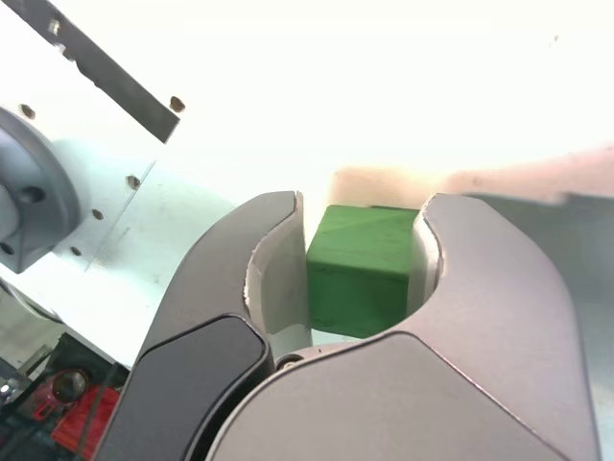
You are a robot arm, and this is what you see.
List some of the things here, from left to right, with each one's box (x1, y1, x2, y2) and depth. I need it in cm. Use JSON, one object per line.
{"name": "dark metal bar", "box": [2, 0, 179, 143], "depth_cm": 17.6}
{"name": "red plastic object", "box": [52, 386, 119, 460], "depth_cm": 131.5}

